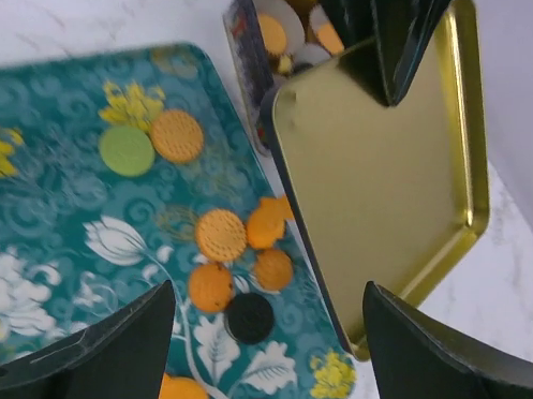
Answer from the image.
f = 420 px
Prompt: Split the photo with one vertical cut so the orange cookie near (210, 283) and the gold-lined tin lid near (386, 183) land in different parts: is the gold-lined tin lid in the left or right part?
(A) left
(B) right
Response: B

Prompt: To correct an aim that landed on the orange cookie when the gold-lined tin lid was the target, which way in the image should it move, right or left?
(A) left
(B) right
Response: B

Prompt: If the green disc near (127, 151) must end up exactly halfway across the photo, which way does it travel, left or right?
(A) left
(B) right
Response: B

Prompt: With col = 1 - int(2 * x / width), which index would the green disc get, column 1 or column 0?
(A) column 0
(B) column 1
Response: B

